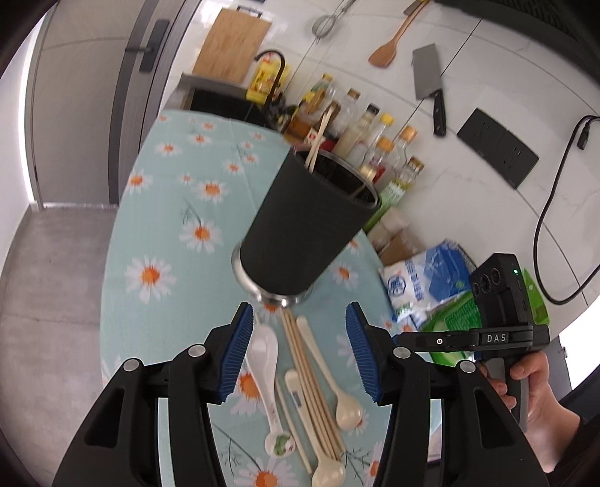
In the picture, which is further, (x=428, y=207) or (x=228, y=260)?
(x=428, y=207)

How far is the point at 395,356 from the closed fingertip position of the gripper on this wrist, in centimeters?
6.6

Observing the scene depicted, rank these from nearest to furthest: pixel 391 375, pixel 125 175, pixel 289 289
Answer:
pixel 391 375 → pixel 289 289 → pixel 125 175

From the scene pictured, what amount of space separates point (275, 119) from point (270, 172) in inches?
18.77

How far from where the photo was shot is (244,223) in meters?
0.351

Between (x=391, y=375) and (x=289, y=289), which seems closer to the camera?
(x=391, y=375)

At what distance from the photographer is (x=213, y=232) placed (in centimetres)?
30.8

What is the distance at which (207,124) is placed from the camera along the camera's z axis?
53.7 centimetres

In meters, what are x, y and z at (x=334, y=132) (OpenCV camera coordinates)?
(0.091, -0.329, 0.580)

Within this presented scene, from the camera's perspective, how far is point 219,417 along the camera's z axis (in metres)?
0.162

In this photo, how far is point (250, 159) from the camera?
500 millimetres

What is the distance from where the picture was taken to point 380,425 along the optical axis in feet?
0.723

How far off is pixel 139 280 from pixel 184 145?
0.343 metres

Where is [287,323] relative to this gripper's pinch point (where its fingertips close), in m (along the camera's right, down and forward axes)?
(-0.016, 0.052, 0.138)

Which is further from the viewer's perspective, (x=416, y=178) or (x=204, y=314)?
(x=416, y=178)

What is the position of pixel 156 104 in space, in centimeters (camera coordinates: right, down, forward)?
(-71.2, -72.0, 80.6)

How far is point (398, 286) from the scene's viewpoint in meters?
0.388

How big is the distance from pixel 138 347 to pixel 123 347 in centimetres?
1.7

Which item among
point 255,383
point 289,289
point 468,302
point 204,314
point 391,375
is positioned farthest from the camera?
point 468,302

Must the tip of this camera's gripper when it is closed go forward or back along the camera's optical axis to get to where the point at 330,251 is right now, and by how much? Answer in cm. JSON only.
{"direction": "forward", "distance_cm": 10.3}

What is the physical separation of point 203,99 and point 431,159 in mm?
955

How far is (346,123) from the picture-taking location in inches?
21.78

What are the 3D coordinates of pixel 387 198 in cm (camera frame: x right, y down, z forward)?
(18.5, -11.1, 46.5)

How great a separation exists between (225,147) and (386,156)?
364 millimetres

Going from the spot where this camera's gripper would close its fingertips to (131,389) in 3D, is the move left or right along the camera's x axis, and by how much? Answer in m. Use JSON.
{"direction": "left", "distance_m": 0.055}

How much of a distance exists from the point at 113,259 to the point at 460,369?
0.309 meters

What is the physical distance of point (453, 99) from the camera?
35.2 centimetres
